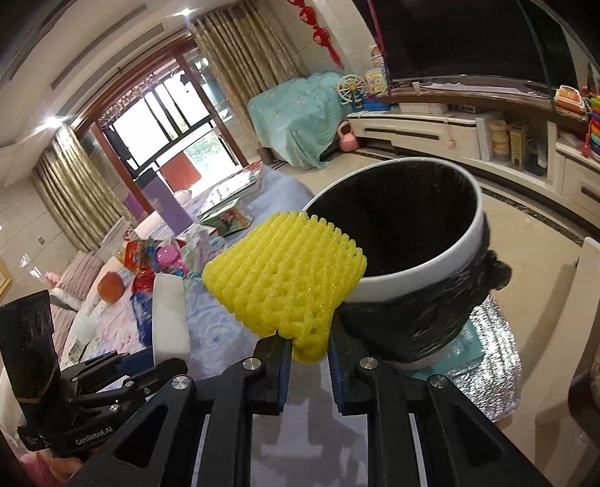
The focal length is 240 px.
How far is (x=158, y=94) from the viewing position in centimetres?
269.3

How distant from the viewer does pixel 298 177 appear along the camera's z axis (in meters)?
1.85

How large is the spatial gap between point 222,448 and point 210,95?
2988 mm

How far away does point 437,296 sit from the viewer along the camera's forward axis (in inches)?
5.35

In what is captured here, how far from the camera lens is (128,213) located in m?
2.15

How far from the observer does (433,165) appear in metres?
0.22

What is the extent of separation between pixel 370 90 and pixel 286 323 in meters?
1.81

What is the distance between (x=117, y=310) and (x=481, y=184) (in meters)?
1.44

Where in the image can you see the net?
(287,275)

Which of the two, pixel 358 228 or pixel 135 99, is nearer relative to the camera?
pixel 358 228

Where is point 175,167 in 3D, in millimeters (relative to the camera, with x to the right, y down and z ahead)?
(-2010, -1257, 3291)

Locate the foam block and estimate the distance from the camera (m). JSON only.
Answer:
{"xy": [168, 317], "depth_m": 0.150}

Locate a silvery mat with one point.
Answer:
(492, 363)

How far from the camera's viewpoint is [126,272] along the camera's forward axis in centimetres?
60.6

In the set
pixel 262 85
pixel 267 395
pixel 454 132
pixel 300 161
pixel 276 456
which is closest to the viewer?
pixel 267 395

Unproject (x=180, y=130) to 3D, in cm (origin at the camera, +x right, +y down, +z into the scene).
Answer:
(-193.3, -184.7, 314.4)

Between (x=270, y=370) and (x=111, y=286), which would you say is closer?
(x=270, y=370)

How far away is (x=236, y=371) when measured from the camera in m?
0.07

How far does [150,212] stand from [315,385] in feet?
9.78

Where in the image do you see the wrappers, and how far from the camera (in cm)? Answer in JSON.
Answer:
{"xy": [153, 260], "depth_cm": 34.2}

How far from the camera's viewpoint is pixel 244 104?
2.16 metres
